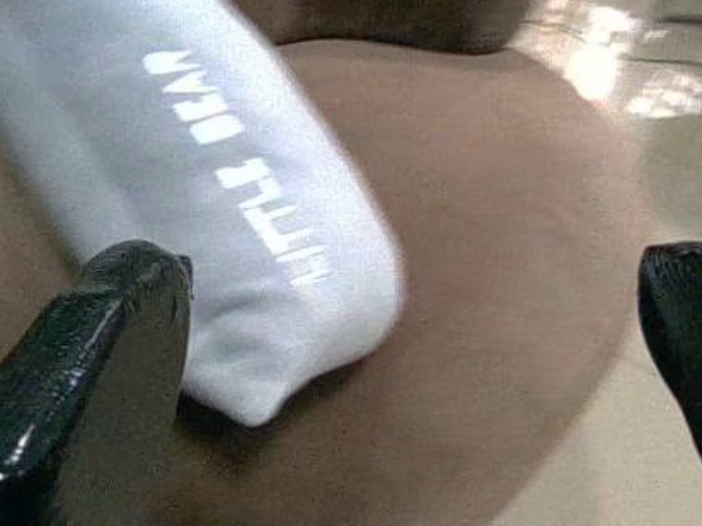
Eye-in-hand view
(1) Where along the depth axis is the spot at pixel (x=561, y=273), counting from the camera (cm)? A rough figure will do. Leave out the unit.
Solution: 57
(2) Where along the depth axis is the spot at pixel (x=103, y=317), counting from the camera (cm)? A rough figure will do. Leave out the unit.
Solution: 7
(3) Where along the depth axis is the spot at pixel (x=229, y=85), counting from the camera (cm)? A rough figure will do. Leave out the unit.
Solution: 37
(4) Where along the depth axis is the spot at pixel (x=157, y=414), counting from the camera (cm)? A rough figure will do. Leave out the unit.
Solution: 9
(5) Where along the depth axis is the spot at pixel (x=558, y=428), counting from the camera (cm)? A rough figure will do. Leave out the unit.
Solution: 51
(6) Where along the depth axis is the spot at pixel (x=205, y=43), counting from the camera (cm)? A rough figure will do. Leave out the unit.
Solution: 38
